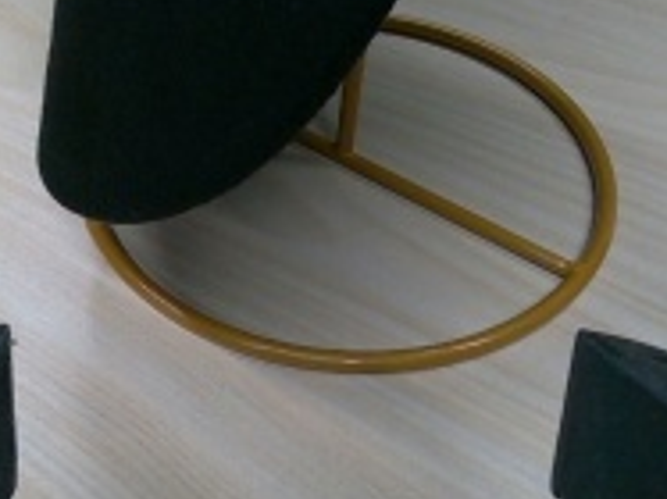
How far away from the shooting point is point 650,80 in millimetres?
295

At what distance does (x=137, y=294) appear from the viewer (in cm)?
20.2

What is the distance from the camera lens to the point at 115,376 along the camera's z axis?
184mm

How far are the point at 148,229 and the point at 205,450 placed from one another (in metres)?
0.074

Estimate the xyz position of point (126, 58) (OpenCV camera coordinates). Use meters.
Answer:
(-0.034, -0.031, 0.127)

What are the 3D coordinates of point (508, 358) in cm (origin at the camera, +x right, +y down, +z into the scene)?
(4.3, 2.8, 20.3)

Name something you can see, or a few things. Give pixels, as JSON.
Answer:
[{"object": "gold wire stand", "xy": [458, 215]}]

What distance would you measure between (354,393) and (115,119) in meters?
0.092

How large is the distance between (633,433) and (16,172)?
7.70 inches

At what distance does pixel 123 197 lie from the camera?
136mm

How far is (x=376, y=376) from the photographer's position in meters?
0.194

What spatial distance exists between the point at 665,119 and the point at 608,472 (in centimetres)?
21.1

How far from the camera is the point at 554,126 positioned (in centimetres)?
27.2

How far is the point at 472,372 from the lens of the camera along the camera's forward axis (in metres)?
0.198

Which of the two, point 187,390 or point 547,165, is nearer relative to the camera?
point 187,390

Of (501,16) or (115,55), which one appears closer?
(115,55)

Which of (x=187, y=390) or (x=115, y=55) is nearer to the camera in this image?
(x=115, y=55)

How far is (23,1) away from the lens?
0.297 meters
